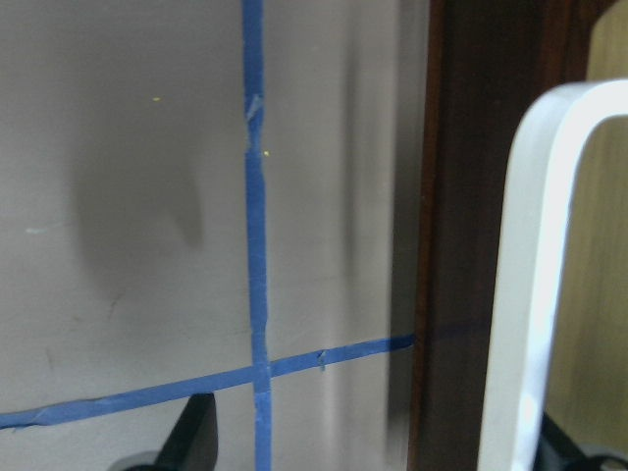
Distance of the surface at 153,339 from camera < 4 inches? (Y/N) N
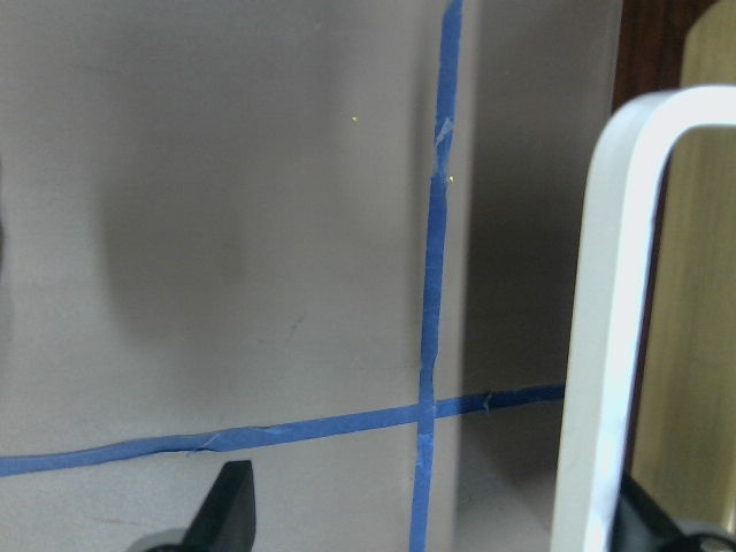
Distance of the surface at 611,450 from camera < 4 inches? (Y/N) N
